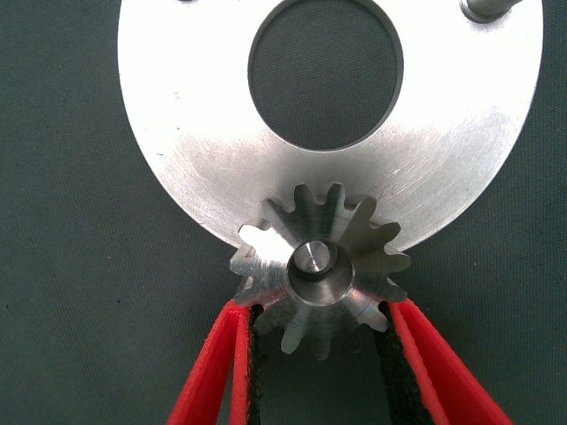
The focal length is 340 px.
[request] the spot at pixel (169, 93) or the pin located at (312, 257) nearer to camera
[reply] the pin located at (312, 257)
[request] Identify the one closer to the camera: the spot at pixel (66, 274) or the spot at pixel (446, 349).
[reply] the spot at pixel (446, 349)
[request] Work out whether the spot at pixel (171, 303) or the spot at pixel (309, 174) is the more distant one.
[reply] the spot at pixel (171, 303)
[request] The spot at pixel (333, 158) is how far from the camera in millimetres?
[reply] approx. 118 millimeters
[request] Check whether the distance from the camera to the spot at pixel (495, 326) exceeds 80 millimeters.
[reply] yep
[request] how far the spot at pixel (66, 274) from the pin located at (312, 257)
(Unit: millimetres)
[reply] approx. 110 millimeters
